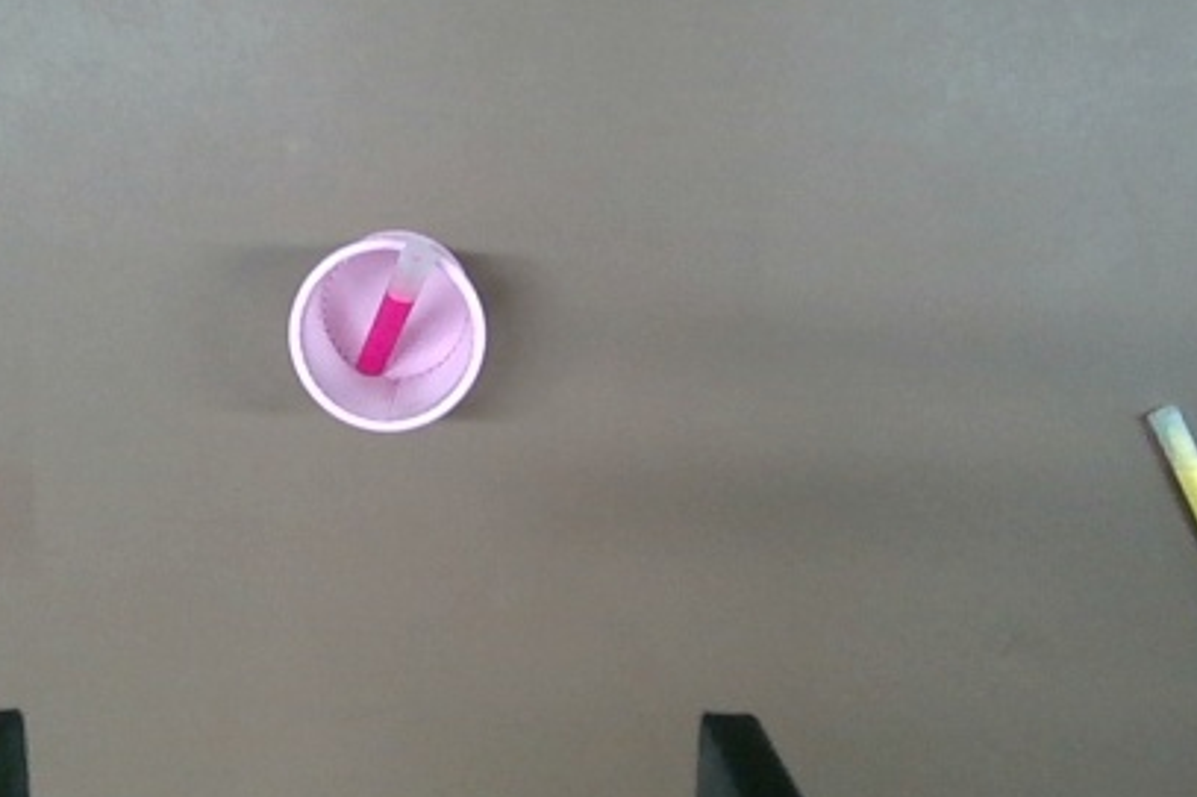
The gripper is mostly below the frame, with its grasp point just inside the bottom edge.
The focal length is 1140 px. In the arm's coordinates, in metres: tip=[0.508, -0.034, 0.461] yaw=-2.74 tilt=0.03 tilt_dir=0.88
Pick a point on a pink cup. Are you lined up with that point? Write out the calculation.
Pink cup: at (407, 392)
Where the gripper would land: (435, 408)
Error right in the image ≈ -0.016 m
Error up in the image ≈ 0.001 m
Image right, in the arm's axes = (cos(yaw), sin(yaw)) = (cos(-2.74), sin(-2.74)) = (-0.920, -0.391)
Image up, in the arm's axes = (-sin(yaw), cos(yaw)) = (0.391, -0.920)
Move = error right * image right + error up * image up = -0.016 * (-0.920, -0.391) + 0.001 * (0.391, -0.920) = (0.015, 0.005) m
Goal = tip + move = (0.508, -0.034) + (0.015, 0.005) = (0.523, -0.029) m
Length of the move = sqrt(0.015^2 + 0.005^2) = 0.016 m
Lined up (within 0.02 m)? 0.016 < 0.02, so yes
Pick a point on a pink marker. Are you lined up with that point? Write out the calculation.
Pink marker: at (419, 260)
Where the gripper would land: (435, 408)
Error right in the image ≈ -0.008 m
Error up in the image ≈ 0.069 m
Image right, in the arm's axes = (cos(yaw), sin(yaw)) = (cos(-2.74), sin(-2.74)) = (-0.920, -0.391)
Image up, in the arm's axes = (-sin(yaw), cos(yaw)) = (0.391, -0.920)
Move = error right * image right + error up * image up = -0.008 * (-0.920, -0.391) + 0.069 * (0.391, -0.920) = (0.034, -0.060) m
Goal = tip + move = (0.508, -0.034) + (0.034, -0.060) = (0.542, -0.094) m
Length of the move = sqrt(0.034^2 + (-0.060)^2) = 0.069 m
Lined up (within 0.02 m)? 0.069 >= 0.02, so no
